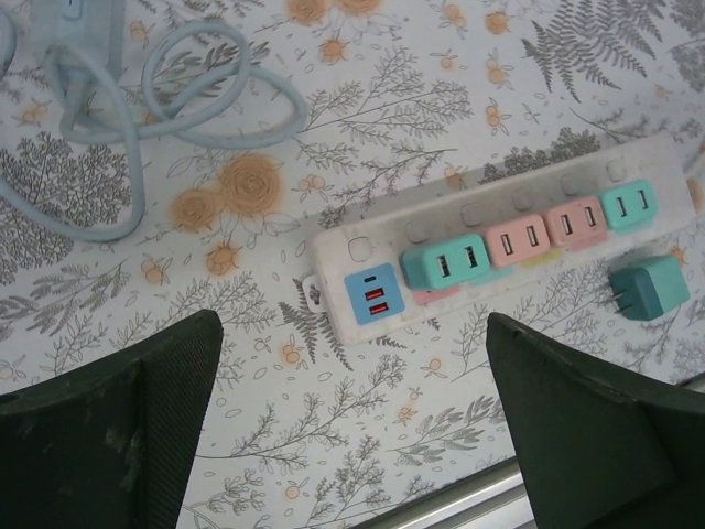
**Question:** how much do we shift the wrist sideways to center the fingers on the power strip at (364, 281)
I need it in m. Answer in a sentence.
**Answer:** It comes to 0.008 meters right.

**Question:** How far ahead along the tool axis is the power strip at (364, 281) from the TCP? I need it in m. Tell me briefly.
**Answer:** 0.095 meters forward.

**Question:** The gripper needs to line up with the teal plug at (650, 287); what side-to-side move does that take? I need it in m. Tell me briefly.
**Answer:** Probably 0.231 meters right.

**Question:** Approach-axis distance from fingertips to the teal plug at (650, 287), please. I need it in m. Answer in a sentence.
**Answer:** That'd be 0.122 meters.

